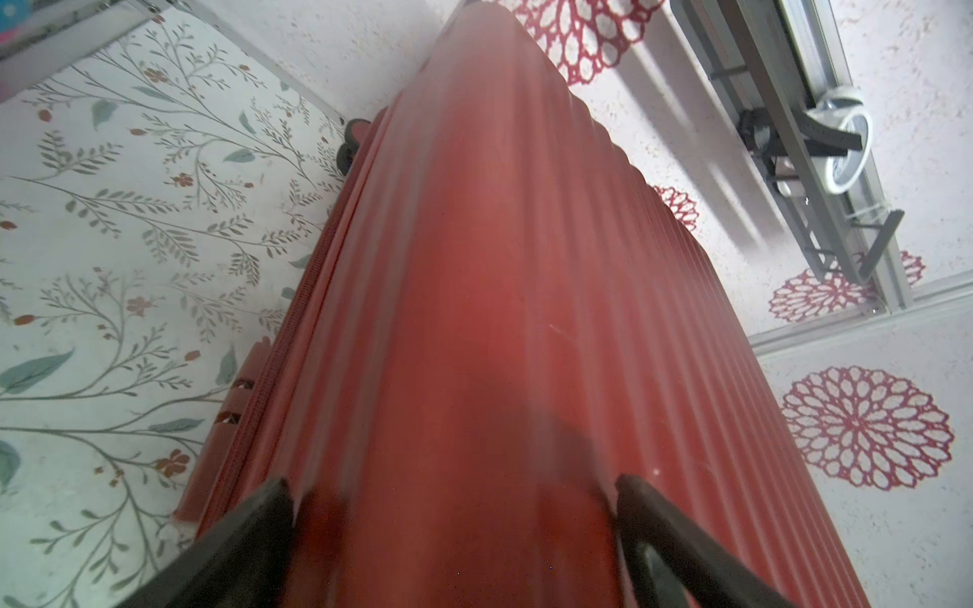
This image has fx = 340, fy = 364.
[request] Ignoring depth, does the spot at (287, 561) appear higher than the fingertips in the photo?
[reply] No.
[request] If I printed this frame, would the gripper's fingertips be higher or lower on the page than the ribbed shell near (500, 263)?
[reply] Lower.
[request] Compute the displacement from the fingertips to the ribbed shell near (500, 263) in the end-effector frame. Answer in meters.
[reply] Right by 0.013 m, up by 0.044 m, forward by 0.053 m.
